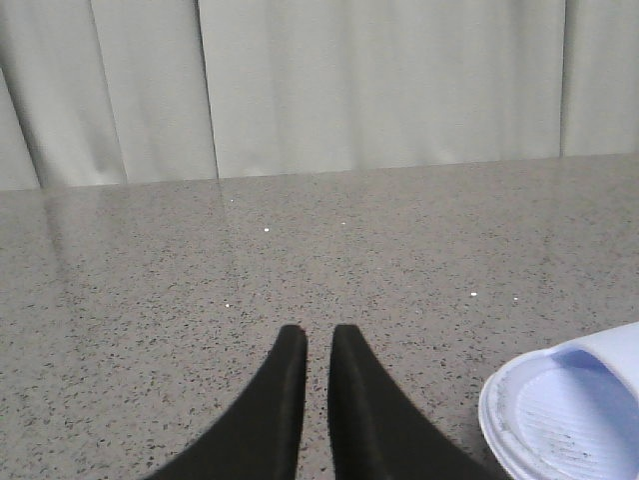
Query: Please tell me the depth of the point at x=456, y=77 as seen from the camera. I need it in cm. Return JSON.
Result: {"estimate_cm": 59.0}
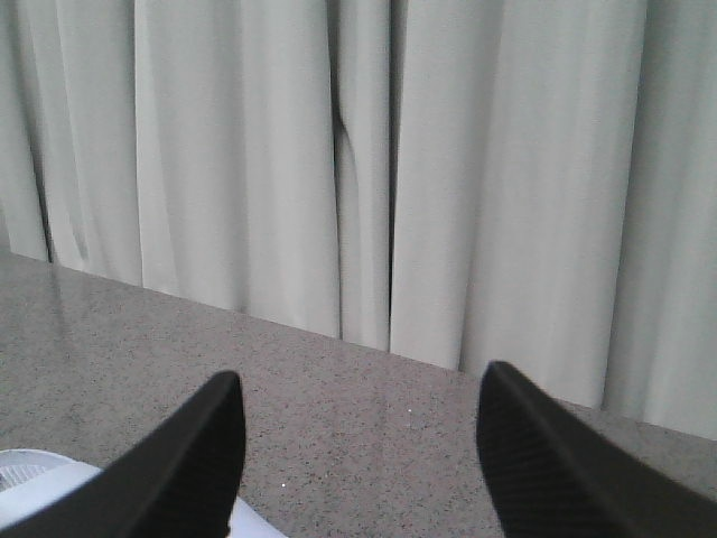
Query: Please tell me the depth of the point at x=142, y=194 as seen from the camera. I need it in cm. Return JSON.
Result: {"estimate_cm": 84.0}
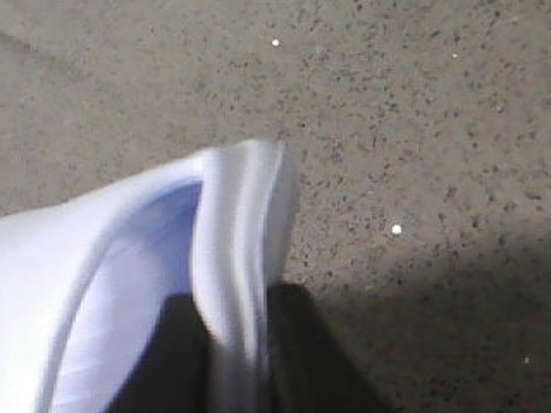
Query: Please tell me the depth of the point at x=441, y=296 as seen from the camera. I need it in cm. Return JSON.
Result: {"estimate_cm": 32.1}
